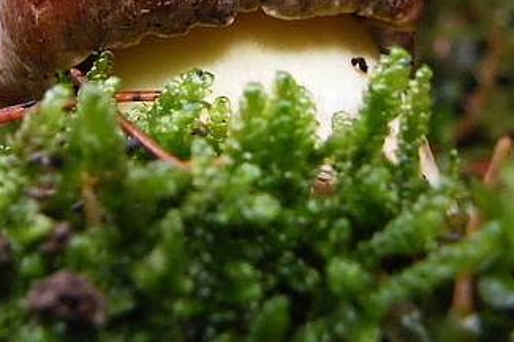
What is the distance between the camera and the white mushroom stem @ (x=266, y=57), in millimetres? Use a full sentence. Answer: The depth of the white mushroom stem @ (x=266, y=57) is 180 mm.
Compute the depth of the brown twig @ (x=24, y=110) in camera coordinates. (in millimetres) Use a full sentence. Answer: Looking through the camera, the brown twig @ (x=24, y=110) is about 169 mm away.
